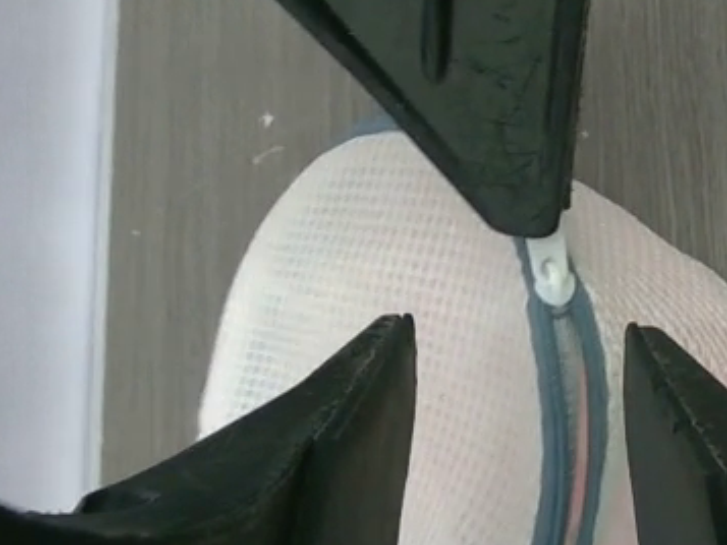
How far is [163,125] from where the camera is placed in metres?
0.466

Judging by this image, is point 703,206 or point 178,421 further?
point 178,421

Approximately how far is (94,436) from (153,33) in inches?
8.15

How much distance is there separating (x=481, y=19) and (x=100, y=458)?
0.384 meters

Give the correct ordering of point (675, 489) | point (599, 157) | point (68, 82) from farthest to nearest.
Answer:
point (68, 82) → point (599, 157) → point (675, 489)

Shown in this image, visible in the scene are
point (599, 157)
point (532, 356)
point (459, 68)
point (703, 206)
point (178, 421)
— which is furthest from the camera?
point (178, 421)

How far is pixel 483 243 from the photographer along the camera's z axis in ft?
0.656

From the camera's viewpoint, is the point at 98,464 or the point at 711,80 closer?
the point at 711,80

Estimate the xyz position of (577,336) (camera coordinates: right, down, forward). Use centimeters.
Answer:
(4.3, 1.3, 17.3)

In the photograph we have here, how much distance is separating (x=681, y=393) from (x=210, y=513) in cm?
5.8

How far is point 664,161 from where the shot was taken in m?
0.302

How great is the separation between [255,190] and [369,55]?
280mm

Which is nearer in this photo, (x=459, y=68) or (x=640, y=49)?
(x=459, y=68)

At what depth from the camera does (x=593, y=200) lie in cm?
22.9

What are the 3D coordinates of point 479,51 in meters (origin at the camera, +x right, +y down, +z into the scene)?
(0.019, -0.036, 0.142)

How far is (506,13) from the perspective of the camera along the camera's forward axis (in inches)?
5.40

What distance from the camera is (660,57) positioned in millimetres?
306

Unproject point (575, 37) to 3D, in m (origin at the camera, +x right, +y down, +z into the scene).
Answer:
(0.034, -0.038, 0.137)

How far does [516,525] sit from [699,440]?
0.099 m

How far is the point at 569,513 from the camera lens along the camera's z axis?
173mm

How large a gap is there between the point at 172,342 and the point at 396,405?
33.1 centimetres

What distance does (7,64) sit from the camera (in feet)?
1.575

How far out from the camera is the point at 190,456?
0.307ft
